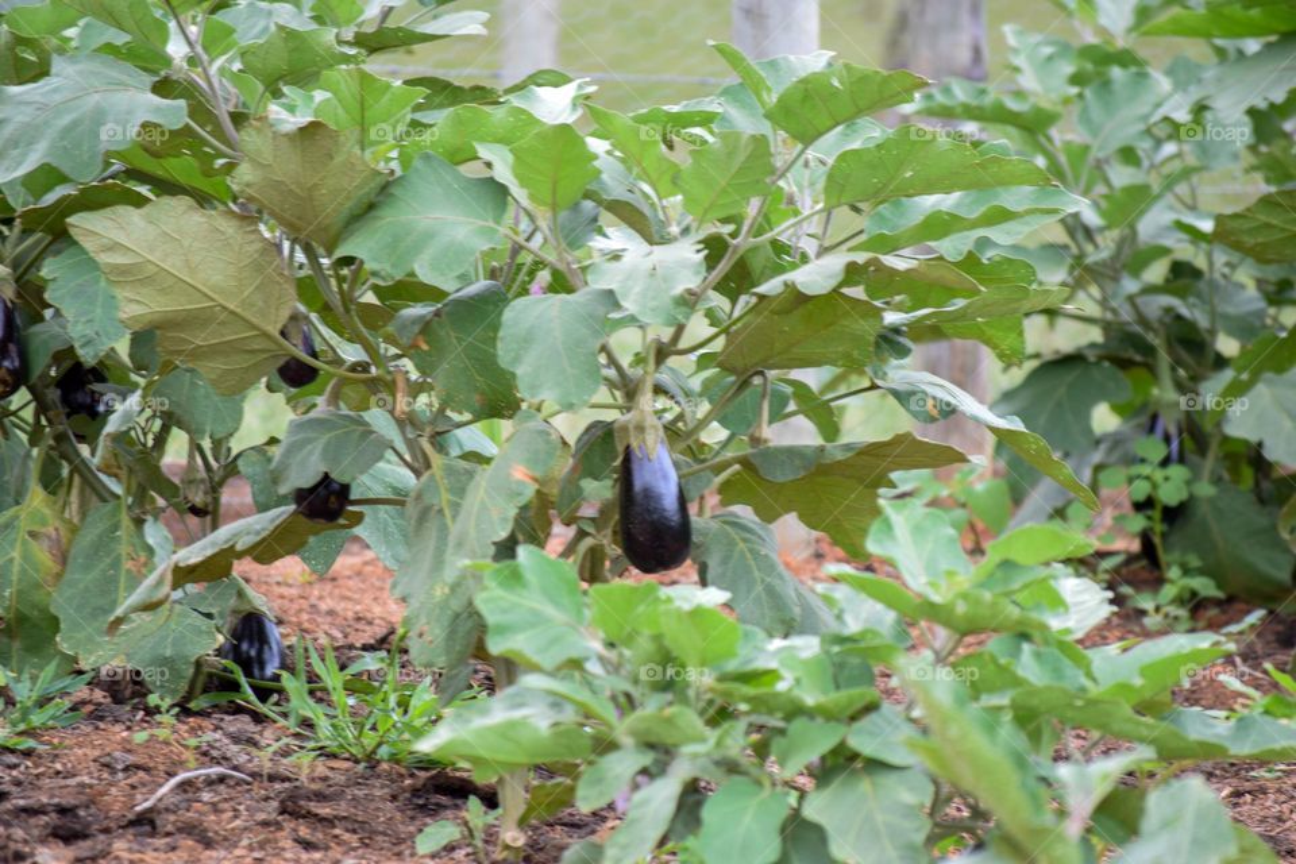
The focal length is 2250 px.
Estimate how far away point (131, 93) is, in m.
1.864
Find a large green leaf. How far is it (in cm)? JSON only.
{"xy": [830, 481], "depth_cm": 198.5}
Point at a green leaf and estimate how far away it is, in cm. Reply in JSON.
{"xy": [465, 539], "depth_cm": 171.4}
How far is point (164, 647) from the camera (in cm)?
201.5
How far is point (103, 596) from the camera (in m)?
2.065
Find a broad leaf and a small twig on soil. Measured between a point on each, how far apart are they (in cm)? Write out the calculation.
Broad leaf: at (195, 284), depth ≈ 183.6 cm
Small twig on soil: at (188, 778), depth ≈ 192.9 cm
Difference across the image ≈ 41.9 cm
Depth difference = 192.9 − 183.6 = 9.3 cm
Total distance = √(difference across the image² + depth difference²) = √(41.9² + 9.3²) = 42.9 cm
